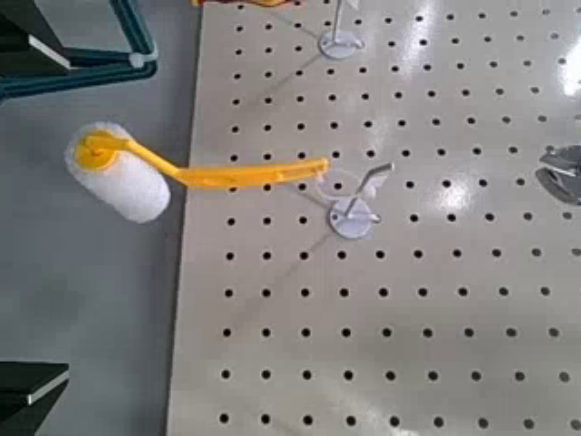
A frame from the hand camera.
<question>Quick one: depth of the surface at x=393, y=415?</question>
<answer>269mm from the camera.</answer>
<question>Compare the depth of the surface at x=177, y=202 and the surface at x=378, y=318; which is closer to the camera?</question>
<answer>The surface at x=378, y=318 is nearer.</answer>
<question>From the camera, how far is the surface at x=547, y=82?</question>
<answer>It's 357mm away.</answer>
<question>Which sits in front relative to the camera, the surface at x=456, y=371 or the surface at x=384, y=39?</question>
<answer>The surface at x=456, y=371 is in front.</answer>
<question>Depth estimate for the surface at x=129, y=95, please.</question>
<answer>Approximately 395mm.</answer>
